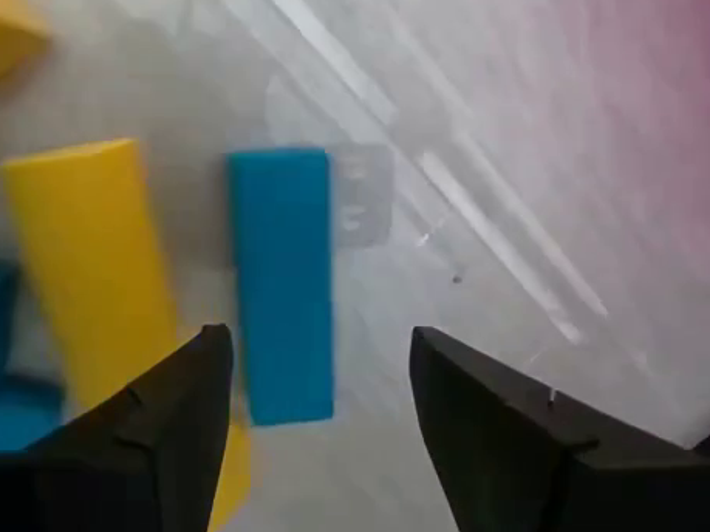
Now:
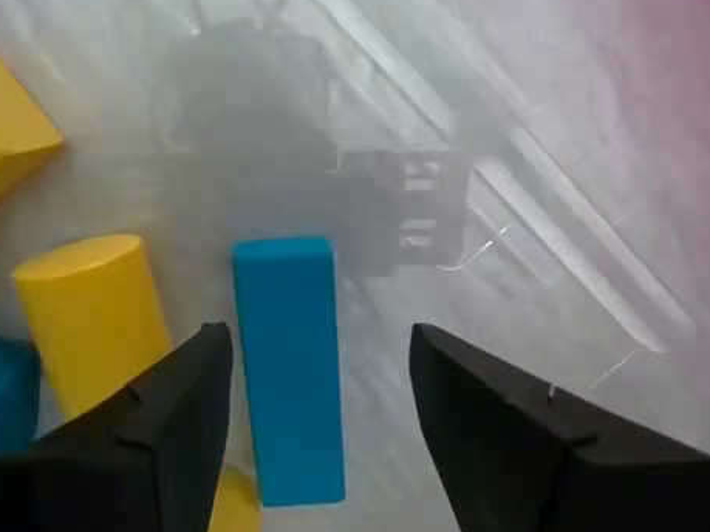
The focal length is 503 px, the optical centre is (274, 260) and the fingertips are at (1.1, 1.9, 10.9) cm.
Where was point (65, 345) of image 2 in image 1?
[52, 245]
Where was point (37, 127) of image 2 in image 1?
[27, 12]
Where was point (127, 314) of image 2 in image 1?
[120, 214]
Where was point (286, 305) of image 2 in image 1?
[284, 215]
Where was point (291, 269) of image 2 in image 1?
[290, 177]
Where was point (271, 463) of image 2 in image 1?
[263, 383]
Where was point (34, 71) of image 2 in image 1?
out of view
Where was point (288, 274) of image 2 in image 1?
[286, 182]
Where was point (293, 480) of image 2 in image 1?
[283, 399]
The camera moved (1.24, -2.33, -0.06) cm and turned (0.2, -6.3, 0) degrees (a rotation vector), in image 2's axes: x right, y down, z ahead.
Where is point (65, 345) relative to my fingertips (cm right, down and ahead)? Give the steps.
In image 1: (52, 245)
Lens distortion: small
Corrected for the turn = (52, 245) rotated by (-0.2, 6.3, 0) degrees = (115, 247)
Shift in y = 247 − 345 = -98 px
Pixels from centre = 247 − 260 = -13 px
Depth = (focal length × move down − pixels from centre × move ahead) / shift = (503 × (-2.33) − (-13) × (-0.06)) / (-98) = (-1171.99 − 0.78) / (-98) = -1172.77 / (-98) = 12.0 cm
Right of the camera = (x − centre x) × depth / focal length = (65 − 274) × 12.0 / 503 = -5.0 cm
Down from the camera = (y − centre y) × depth / focal length = (345 − 260) × 12.0 / 503 = 2.0 cm
From the fingertips = (right, down, depth) − fingertips = (-5.0, 2.0, 12.0) − (1.1, 1.9, 10.9) = (-6.1, 0.1, 1.1) cm
Would the fingertips close on that exact spot? no
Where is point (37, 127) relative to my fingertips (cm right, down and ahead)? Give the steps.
In image 1: (27, 12)
Lens distortion: small
Corrected for the turn = (27, 12) rotated by (-0.2, 6.3, 0) degrees = (93, 25)
Shift in y = 25 − 127 = -102 px
Pixels from centre = 25 − 260 = -235 px
Depth = (focal length × move down − pixels from centre × move ahead) / shift = (503 × (-2.33) − (-235) × (-0.06)) / (-102) = (-1171.99 − 14.1) / (-102) = -1186.09 / (-102) = 11.6 cm
Right of the camera = (x − centre x) × depth / focal length = (37 − 274) × 11.6 / 503 = -5.5 cm
Down from the camera = (y − centre y) × depth / focal length = (127 − 260) × 11.6 / 503 = -3.1 cm
From the fingertips = (right, down, depth) − fingertips = (-5.5, -3.1, 11.6) − (1.1, 1.9, 10.9) = (-6.6, -5.0, 0.7) cm
Would the fingertips close on that exact spot? no
